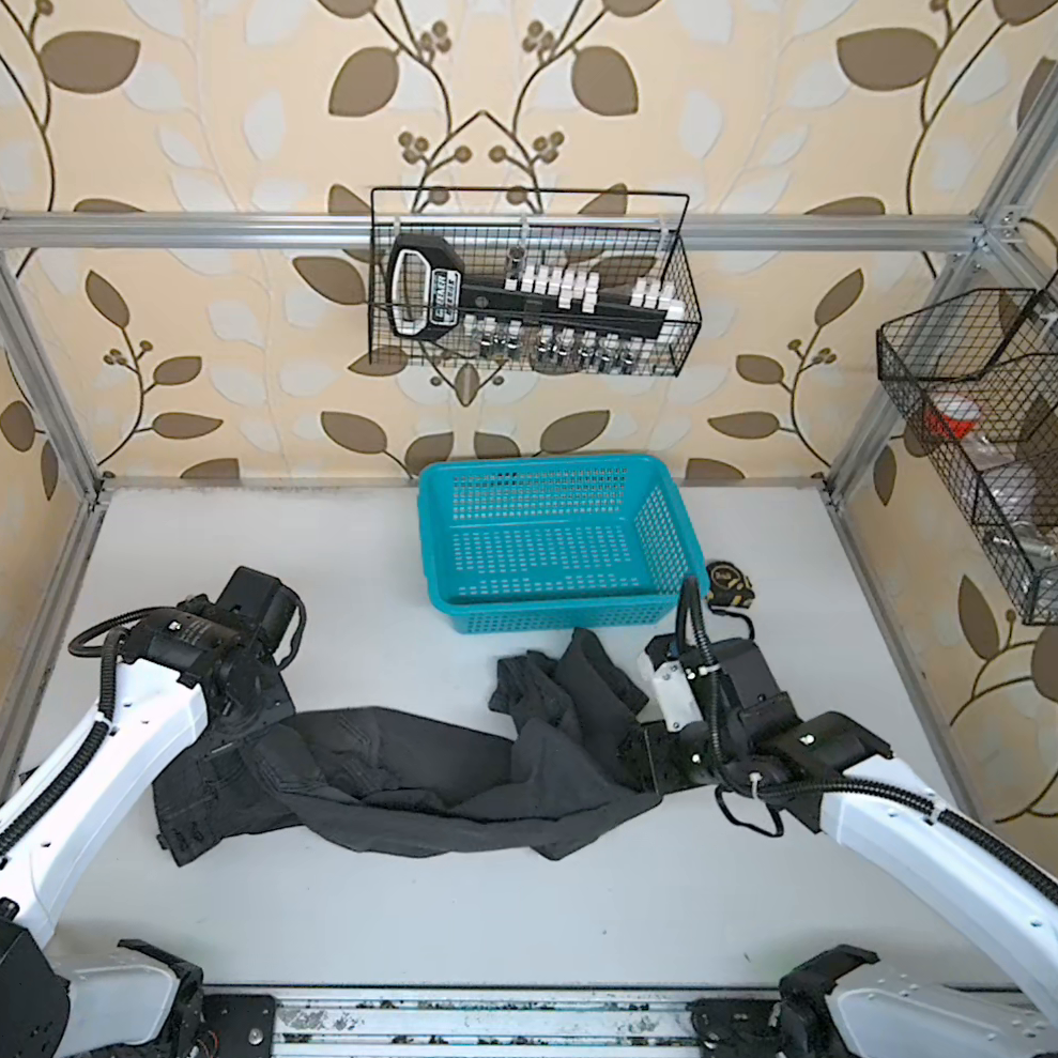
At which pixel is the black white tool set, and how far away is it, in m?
(429, 295), 0.865 m
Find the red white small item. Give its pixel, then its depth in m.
(954, 419), 0.823 m
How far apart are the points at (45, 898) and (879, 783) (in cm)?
52.6
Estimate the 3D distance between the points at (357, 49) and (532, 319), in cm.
32.3
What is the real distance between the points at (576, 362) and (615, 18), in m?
0.335
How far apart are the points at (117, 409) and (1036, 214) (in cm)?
118.1
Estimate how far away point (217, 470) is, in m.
1.236
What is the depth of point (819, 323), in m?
1.053
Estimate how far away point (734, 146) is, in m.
0.875
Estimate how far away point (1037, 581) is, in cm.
64.5
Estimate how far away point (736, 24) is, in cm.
78.8
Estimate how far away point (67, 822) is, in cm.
45.1
